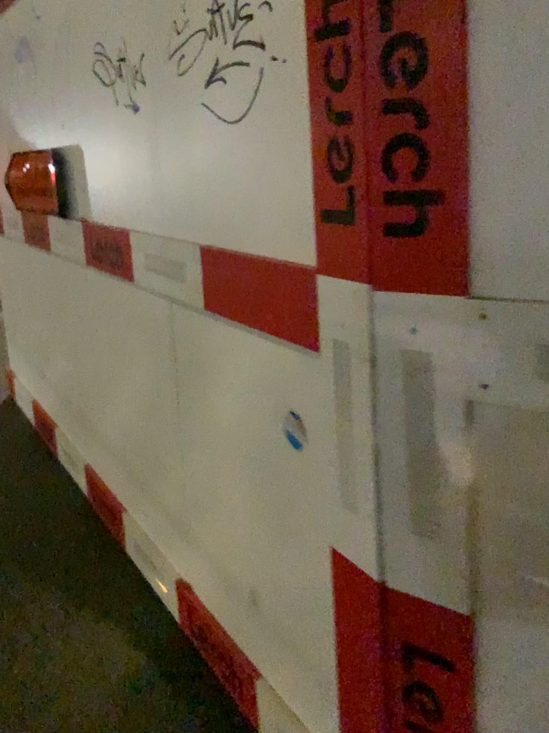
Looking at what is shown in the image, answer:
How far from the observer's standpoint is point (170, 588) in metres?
2.38

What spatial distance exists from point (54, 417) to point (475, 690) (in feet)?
8.96

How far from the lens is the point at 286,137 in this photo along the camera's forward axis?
4.38 ft

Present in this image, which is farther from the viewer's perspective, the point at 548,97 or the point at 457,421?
the point at 457,421

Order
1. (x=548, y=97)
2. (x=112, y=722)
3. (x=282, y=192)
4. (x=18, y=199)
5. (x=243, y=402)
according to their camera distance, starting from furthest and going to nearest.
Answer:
(x=18, y=199) > (x=112, y=722) > (x=243, y=402) > (x=282, y=192) > (x=548, y=97)

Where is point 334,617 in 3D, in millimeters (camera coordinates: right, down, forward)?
(113, 475, 1511)

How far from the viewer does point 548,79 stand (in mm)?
943

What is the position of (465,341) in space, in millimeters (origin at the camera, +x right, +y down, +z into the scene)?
(263, -36, 1085)

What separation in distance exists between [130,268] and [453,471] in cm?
130

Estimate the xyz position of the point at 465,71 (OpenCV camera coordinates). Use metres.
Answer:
(0.24, -0.37, 0.98)

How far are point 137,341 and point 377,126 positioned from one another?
4.43ft

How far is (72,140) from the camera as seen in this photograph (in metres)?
2.59

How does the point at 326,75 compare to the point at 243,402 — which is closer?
the point at 326,75

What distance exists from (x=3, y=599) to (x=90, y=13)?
181 centimetres

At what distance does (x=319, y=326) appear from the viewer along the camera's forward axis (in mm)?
1311

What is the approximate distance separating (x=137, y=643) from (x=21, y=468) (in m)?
1.50

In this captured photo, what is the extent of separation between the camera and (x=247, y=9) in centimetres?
138

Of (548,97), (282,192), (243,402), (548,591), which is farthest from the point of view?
(243,402)

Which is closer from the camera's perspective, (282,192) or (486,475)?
(486,475)

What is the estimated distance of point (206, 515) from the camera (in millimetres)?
2033

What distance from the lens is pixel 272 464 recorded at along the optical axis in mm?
1630

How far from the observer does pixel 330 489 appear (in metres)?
1.42

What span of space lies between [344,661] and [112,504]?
5.15ft
